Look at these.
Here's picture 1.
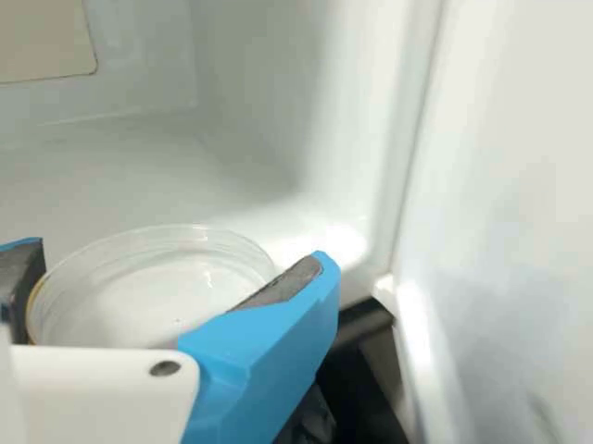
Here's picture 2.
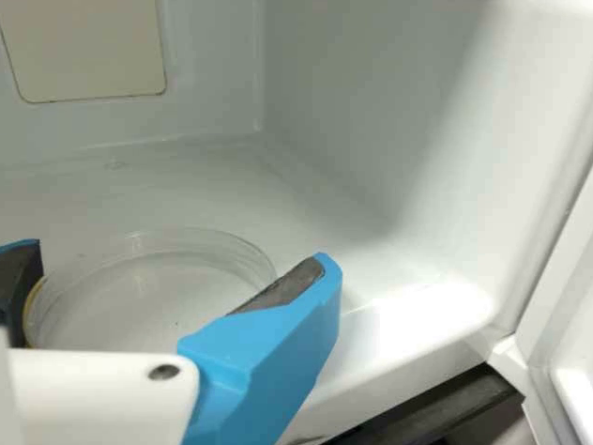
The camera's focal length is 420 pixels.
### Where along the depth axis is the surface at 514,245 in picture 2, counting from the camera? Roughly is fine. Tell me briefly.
About 183 mm.

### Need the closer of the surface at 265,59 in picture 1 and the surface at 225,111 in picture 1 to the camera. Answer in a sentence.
It looks like the surface at 265,59 in picture 1 is nearer.

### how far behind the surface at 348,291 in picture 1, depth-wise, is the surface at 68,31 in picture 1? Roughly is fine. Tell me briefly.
85 mm farther.

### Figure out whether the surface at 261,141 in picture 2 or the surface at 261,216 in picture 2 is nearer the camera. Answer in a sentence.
It looks like the surface at 261,216 in picture 2 is nearer.

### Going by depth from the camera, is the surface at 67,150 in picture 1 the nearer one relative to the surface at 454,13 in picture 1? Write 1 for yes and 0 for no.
0

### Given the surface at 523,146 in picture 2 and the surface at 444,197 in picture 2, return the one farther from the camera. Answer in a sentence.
That would be the surface at 444,197 in picture 2.

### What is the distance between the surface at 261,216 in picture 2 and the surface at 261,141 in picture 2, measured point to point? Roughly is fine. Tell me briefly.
roughly 119 mm

